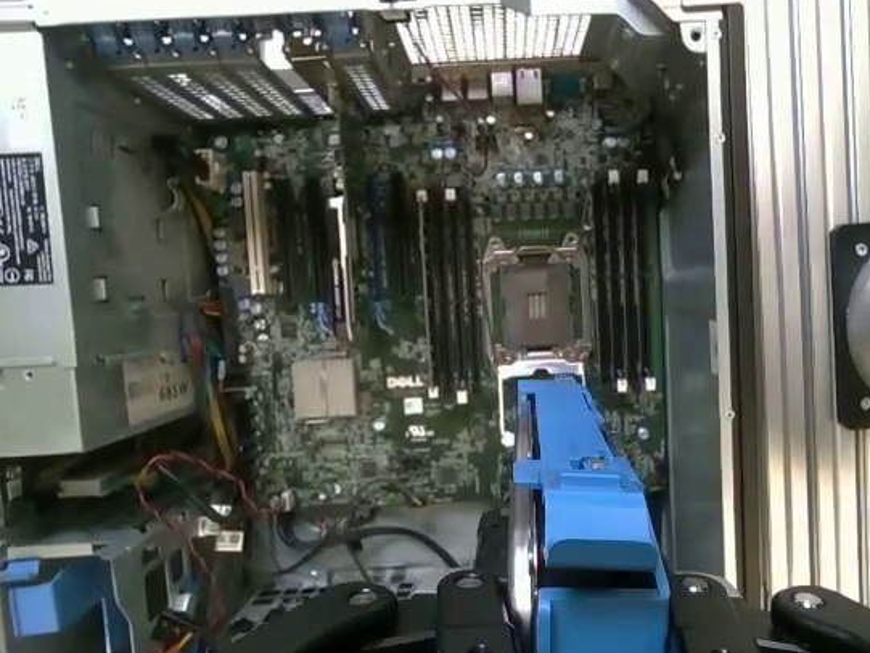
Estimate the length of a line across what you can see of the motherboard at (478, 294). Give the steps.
Actual size ~ 32.1 cm
Opposite edges: (224, 319), (658, 278)
Apparent size = sqrt((658 - 224)**2 + (319 - 278)**2) = 436 px
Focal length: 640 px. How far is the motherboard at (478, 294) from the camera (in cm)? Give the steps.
Distance = focal length * actual size / apparent size = 640 * 32.1 / 436 = 47.1 cm
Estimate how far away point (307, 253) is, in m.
0.468
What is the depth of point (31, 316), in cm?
32.2
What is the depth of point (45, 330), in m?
0.323
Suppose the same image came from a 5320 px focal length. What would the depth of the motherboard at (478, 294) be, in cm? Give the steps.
Distance = focal length * actual size / apparent size = 5320 * 32.1 / 436 = 391.7 cm
